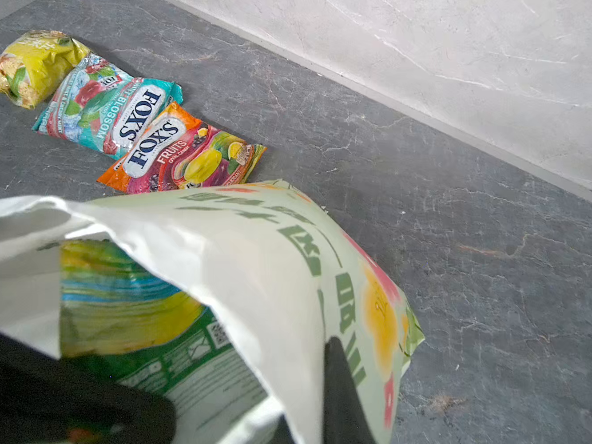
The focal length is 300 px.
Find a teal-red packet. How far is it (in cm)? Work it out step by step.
Position in the image: (105, 105)
Edges: (94, 149), (123, 71)
Apparent size = sqrt((123 - 94)^2 + (149 - 71)^2) = 83 px
Physical size ≈ 11.9 cm
Distance = focal length * physical size / apparent size = 300 * 11.9 / 83 = 43.0 cm
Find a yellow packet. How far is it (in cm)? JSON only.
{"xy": [28, 72], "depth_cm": 38.9}
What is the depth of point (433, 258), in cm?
38.0
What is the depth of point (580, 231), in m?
0.42
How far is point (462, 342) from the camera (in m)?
0.34
